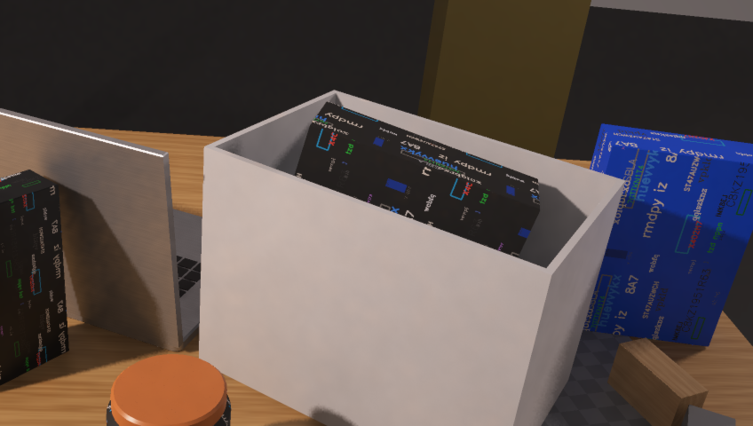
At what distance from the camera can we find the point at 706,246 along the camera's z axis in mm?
843

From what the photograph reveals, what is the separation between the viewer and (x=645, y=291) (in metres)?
0.871

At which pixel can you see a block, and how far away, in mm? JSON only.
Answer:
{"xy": [654, 383], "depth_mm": 762}

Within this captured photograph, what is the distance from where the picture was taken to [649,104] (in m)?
3.627

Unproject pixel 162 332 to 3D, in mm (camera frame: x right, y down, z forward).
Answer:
(-200, 112, 773)

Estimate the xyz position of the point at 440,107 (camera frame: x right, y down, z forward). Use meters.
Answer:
(0.176, -0.287, 2.252)

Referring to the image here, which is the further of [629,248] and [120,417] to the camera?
[629,248]

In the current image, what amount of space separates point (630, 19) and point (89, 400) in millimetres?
4922

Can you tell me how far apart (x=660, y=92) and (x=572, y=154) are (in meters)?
1.067

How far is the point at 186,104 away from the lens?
2.973 m

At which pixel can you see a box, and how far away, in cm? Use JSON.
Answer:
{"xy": [671, 232], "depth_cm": 83.8}

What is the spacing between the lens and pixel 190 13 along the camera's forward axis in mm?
4028

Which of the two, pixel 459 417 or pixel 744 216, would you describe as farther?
pixel 744 216

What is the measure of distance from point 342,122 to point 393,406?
0.784 feet

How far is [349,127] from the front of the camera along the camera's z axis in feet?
2.265

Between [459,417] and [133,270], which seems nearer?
[459,417]

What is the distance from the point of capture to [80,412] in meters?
0.699

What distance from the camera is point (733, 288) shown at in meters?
2.256

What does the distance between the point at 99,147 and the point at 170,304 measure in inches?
6.30
